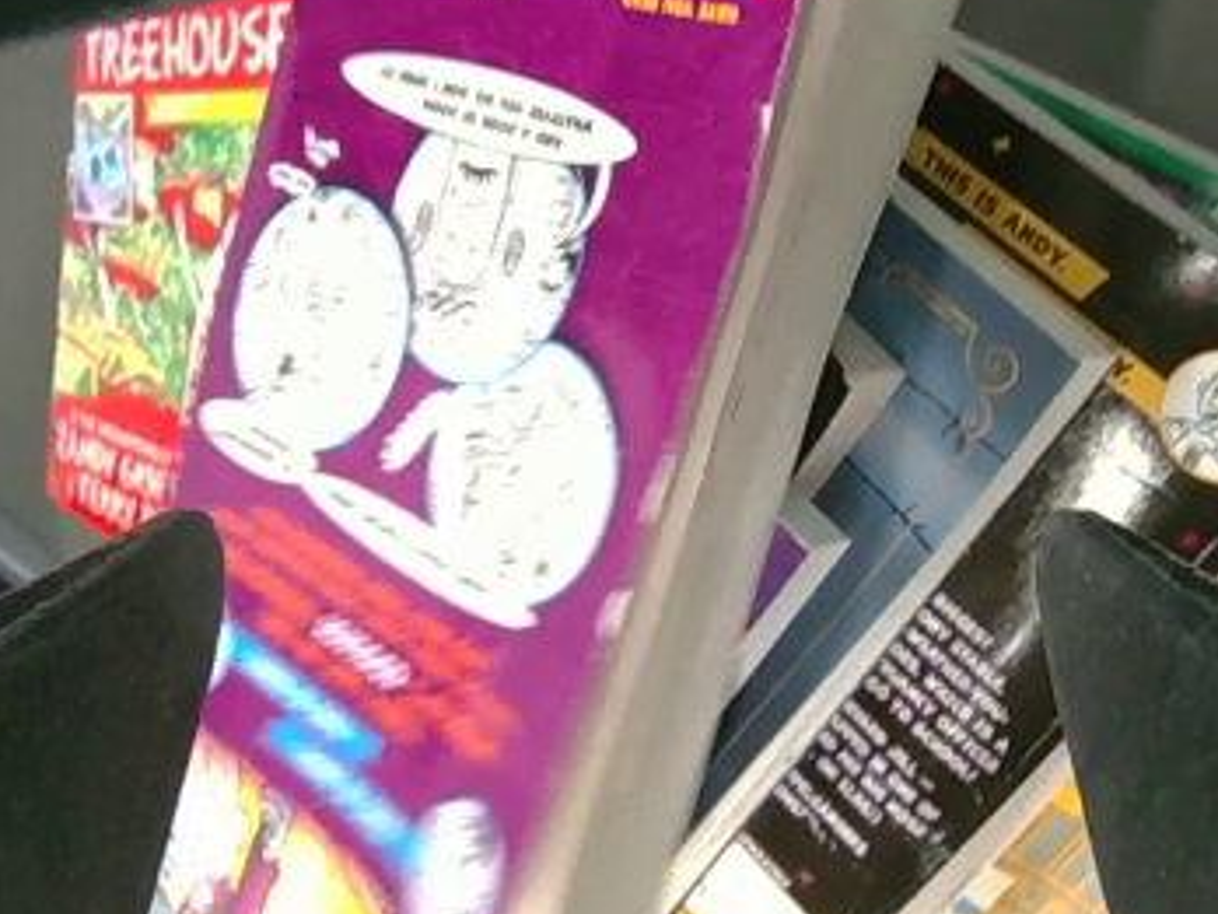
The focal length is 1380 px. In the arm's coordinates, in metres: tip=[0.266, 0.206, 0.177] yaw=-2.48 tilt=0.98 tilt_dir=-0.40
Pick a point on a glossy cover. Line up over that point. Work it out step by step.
Glossy cover: pixel (516, 120)
Where the gripper would land: (995, 438)
Offset right in the image ~ -0.069 m
Offset up in the image ~ 0.054 m
Image right, in the arm's axes = (cos(yaw), sin(yaw)) = (cos(-2.48), sin(-2.48)) = (-0.789, -0.614)
Image up, in the arm's axes = (-sin(yaw), cos(yaw)) = (0.614, -0.789)
Move = offset right * image right + offset up * image up = -0.069 * (-0.789, -0.614) + 0.054 * (0.614, -0.789) = (0.088, 0.000) m
Target = tip + move = (0.266, 0.206) + (0.088, 0.000) = (0.354, 0.206) m
Distance to move = sqrt(0.088**2 + 0.000**2) = 0.088 m
Already lined up (within 0.02 m)? 0.088 >= 0.02, so no
